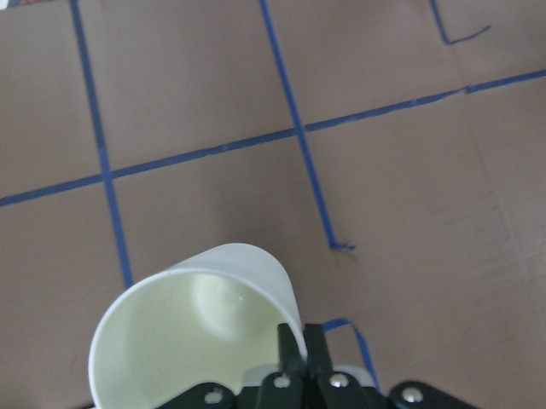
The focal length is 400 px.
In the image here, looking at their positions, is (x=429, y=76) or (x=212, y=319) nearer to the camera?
(x=212, y=319)

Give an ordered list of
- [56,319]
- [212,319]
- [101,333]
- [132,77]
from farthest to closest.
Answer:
[132,77], [56,319], [212,319], [101,333]

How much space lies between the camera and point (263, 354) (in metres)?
0.205

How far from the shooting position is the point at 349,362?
43.1 cm

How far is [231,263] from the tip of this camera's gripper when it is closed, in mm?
47

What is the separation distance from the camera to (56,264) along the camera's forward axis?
0.427m

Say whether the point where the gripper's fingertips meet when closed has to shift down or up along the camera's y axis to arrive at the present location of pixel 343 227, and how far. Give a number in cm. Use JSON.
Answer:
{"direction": "up", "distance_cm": 3.3}

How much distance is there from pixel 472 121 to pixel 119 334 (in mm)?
450

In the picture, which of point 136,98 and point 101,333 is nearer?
point 101,333

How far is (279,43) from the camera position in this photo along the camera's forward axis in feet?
1.514

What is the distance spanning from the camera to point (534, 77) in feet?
1.553

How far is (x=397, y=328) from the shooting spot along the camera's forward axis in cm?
43.9

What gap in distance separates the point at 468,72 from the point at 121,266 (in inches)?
18.02

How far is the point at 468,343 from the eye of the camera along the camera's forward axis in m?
0.442

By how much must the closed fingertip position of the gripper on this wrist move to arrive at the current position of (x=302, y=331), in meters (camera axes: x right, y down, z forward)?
(-0.002, -0.010, -0.012)

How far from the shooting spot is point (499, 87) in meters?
0.470

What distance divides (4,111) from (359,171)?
1.326ft

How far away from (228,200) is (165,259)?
9.4 cm

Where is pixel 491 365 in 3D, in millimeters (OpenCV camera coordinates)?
(243, 178, 441)

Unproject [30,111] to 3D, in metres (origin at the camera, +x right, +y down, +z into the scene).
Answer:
(-0.273, -0.106, 0.440)

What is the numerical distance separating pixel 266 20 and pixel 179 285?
1.198 ft

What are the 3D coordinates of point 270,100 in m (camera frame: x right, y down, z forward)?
(-0.006, -0.121, 0.455)

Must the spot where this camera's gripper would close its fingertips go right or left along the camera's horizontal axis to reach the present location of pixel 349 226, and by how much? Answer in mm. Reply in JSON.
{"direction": "right", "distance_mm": 71}

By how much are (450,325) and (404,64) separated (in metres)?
0.306

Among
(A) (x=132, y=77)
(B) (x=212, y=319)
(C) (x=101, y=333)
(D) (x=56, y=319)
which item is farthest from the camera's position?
(A) (x=132, y=77)

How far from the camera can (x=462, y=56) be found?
0.471 metres
